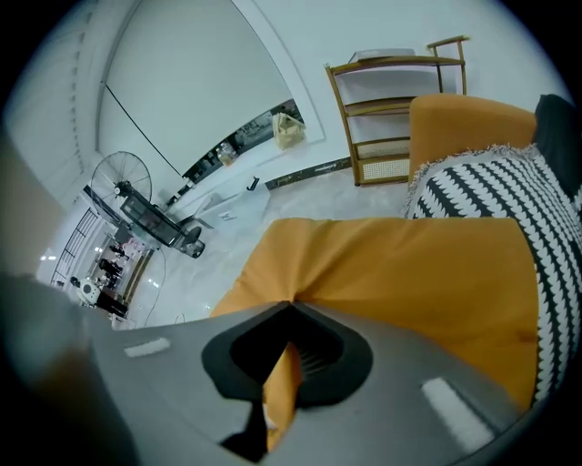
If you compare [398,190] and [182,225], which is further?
[182,225]

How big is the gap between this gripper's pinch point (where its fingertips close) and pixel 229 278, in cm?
88.0

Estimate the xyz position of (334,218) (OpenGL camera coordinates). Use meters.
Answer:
(0.253, 0.076, -0.766)

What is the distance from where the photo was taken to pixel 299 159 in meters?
1.02

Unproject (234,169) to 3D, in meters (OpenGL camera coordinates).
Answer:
(-0.534, 0.597, -1.198)

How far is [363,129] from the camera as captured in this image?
28.83 inches

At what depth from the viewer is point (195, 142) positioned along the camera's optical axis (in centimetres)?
113.1

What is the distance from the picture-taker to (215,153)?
53.11 inches

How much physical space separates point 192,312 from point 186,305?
13.4cm

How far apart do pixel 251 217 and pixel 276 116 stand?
2.480 ft

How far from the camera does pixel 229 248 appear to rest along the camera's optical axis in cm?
105.7

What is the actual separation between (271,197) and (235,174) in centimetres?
41.6

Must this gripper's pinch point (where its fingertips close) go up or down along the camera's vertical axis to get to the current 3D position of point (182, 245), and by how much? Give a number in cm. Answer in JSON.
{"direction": "down", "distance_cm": 8.6}

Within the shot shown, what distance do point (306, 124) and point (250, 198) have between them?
2.177ft

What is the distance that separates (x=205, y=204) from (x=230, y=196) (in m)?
0.29

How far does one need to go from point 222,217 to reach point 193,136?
0.97 m

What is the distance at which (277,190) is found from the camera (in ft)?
4.11

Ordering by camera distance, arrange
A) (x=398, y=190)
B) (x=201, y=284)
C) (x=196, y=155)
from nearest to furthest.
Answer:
(x=398, y=190), (x=201, y=284), (x=196, y=155)

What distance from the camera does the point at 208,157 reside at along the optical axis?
1.41m

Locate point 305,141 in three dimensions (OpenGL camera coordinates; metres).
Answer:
(0.109, 0.654, -0.885)

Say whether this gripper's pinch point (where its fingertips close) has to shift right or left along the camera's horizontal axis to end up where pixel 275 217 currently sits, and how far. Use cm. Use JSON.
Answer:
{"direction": "left", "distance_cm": 10.6}

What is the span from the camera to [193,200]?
62.90 inches

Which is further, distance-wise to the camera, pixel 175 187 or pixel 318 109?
pixel 175 187

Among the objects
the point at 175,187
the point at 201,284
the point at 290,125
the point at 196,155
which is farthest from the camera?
the point at 175,187

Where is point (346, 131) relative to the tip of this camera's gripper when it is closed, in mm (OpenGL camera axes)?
(294, 570, -480)

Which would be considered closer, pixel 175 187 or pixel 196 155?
pixel 196 155

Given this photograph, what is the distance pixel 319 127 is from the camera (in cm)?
79.1
